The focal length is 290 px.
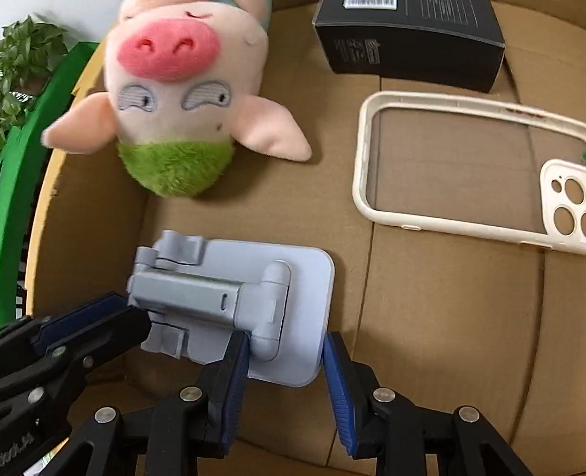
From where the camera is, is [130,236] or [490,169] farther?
[130,236]

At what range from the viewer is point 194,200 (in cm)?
17.5

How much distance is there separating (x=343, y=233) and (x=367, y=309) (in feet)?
0.121

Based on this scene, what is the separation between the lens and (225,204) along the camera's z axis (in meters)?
0.164

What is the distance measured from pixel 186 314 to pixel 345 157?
110mm

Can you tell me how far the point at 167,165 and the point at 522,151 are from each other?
0.172 meters

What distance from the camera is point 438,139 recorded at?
12.5cm

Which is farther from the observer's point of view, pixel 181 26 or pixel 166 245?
pixel 166 245

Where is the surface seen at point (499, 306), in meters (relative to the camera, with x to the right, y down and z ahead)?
(0.090, 0.027, 0.099)

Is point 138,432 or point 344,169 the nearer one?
point 138,432

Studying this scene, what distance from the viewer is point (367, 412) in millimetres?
69

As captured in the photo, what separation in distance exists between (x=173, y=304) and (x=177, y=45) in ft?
0.379

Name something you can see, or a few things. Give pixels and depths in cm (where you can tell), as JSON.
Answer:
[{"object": "black box", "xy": [410, 15]}, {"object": "pink pig plush", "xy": [180, 81], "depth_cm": 9.8}, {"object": "cardboard box", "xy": [452, 316], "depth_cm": 10.7}, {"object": "white phone case", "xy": [485, 170], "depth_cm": 11.3}, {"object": "light blue-grey folding phone stand", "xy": [241, 302], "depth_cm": 12.1}]

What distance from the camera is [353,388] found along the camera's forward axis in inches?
3.12

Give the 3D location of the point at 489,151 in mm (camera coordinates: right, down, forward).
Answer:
(95, -44, 113)

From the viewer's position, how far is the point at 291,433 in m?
0.123

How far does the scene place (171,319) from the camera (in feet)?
0.450

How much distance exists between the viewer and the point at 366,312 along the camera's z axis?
0.401ft
